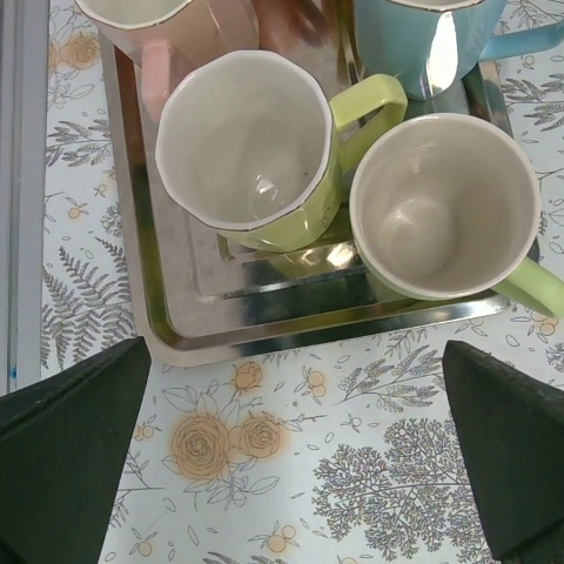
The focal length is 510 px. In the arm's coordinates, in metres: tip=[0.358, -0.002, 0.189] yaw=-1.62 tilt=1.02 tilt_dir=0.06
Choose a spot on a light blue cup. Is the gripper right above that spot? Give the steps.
Light blue cup: pixel (424, 38)
Where the gripper would land: (342, 354)
Gap right in the image ≈ 0.048 m
Gap up in the image ≈ 0.150 m
Image right, in the arm's axes = (cos(yaw), sin(yaw)) = (cos(-1.62), sin(-1.62)) = (-0.049, -0.999)
Image up, in the arm's axes = (-sin(yaw), cos(yaw)) = (0.999, -0.049)
Move = gap right × image right + gap up × image up = 0.048 × (-0.049, -0.999) + 0.150 × (0.999, -0.049) = (0.147, -0.055) m
New position = tip + move = (0.358, -0.002) + (0.147, -0.055) = (0.505, -0.057) m
Distance to move = √(0.147² + (-0.055)²) = 0.157 m
Lined up (within 0.02 m)? 0.157 ≥ 0.02, so no
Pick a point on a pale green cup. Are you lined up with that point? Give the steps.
Pale green cup: pixel (445, 194)
Where the gripper would land: (342, 354)
Gap right in the image ≈ 0.064 m
Gap up in the image ≈ 0.095 m
Image right, in the arm's axes = (cos(yaw), sin(yaw)) = (cos(-1.62), sin(-1.62)) = (-0.049, -0.999)
Image up, in the arm's axes = (-sin(yaw), cos(yaw)) = (0.999, -0.049)
Move = gap right × image right + gap up × image up = 0.064 × (-0.049, -0.999) + 0.095 × (0.999, -0.049) = (0.092, -0.069) m
New position = tip + move = (0.358, -0.002) + (0.092, -0.069) = (0.450, -0.071) m
Distance to move = √(0.092² + (-0.069)²) = 0.115 m
Lined up (within 0.02 m)? 0.115 ≥ 0.02, so no
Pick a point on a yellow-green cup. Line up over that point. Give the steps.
Yellow-green cup: pixel (255, 158)
Where the gripper would land: (342, 354)
Gap right in the image ≈ -0.051 m
Gap up in the image ≈ 0.122 m
Image right, in the arm's axes = (cos(yaw), sin(yaw)) = (cos(-1.62), sin(-1.62)) = (-0.049, -0.999)
Image up, in the arm's axes = (-sin(yaw), cos(yaw)) = (0.999, -0.049)
Move = gap right × image right + gap up × image up = -0.051 × (-0.049, -0.999) + 0.122 × (0.999, -0.049) = (0.124, 0.045) m
New position = tip + move = (0.358, -0.002) + (0.124, 0.045) = (0.482, 0.043) m
Distance to move = √(0.124² + 0.045²) = 0.132 m
Already lined up (within 0.02 m)? 0.132 ≥ 0.02, so no
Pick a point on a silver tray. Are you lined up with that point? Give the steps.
Silver tray: pixel (230, 302)
Where the gripper would land: (342, 354)
Gap right in the image ≈ -0.074 m
Gap up in the image ≈ 0.033 m
Image right, in the arm's axes = (cos(yaw), sin(yaw)) = (cos(-1.62), sin(-1.62)) = (-0.049, -0.999)
Image up, in the arm's axes = (-sin(yaw), cos(yaw)) = (0.999, -0.049)
Move = gap right × image right + gap up × image up = -0.074 × (-0.049, -0.999) + 0.033 × (0.999, -0.049) = (0.037, 0.072) m
New position = tip + move = (0.358, -0.002) + (0.037, 0.072) = (0.395, 0.070) m
Distance to move = √(0.037² + 0.072²) = 0.081 m
Lined up (within 0.02 m)? 0.081 ≥ 0.02, so no
